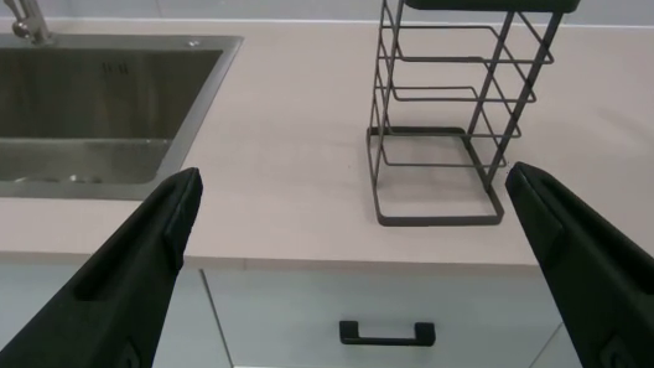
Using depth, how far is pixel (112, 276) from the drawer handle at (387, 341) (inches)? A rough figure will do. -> Around 15 inches, point to point.
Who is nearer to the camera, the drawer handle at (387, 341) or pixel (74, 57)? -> The drawer handle at (387, 341) is closest.
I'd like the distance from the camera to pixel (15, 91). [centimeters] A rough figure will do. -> Close to 74 centimeters.
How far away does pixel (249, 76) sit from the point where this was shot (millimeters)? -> Looks like 600 millimeters.
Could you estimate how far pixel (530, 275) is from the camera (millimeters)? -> Estimated at 335 millimeters.
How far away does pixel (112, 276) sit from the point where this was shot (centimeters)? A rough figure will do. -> Approximately 8 centimeters.
